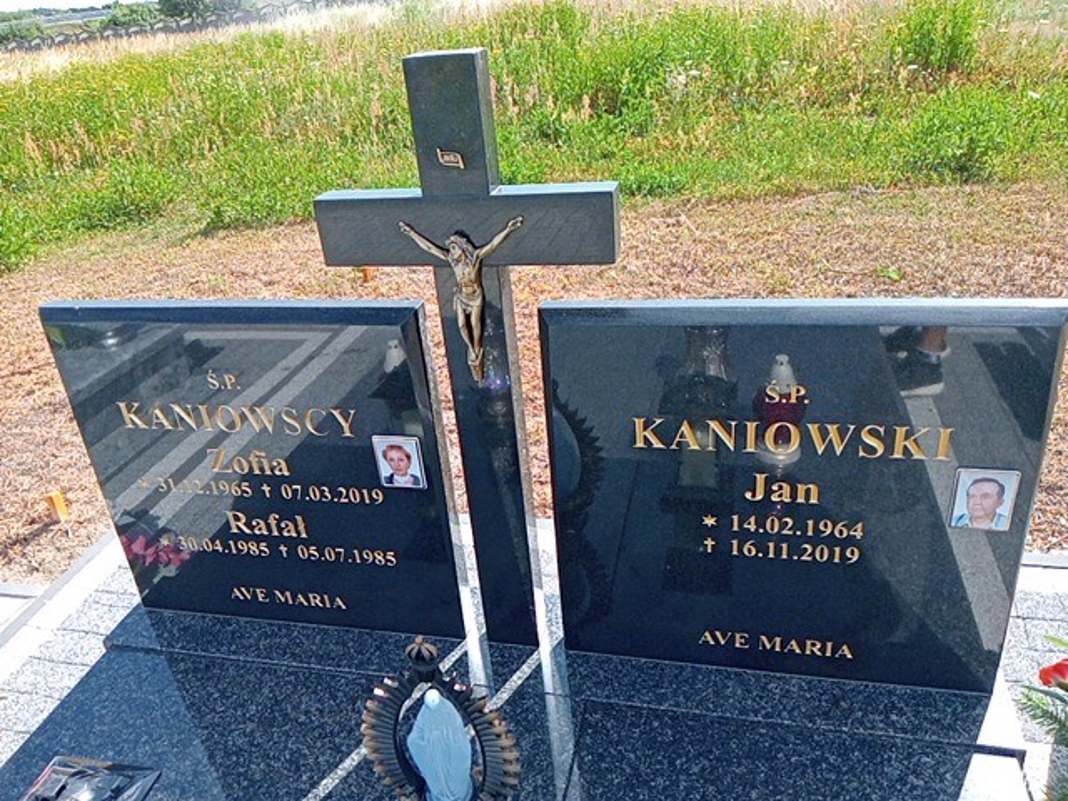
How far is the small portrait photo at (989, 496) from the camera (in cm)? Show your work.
Opposite edges: (954, 500), (1015, 500)
True size: about 8.7 cm
Size in pixels = 1015 - 954 = 61 px
Focal length: about 860 px
Distance from the camera = focal length * true size / size in pixels = 860 * 8.7 / 61 = 122.7 cm
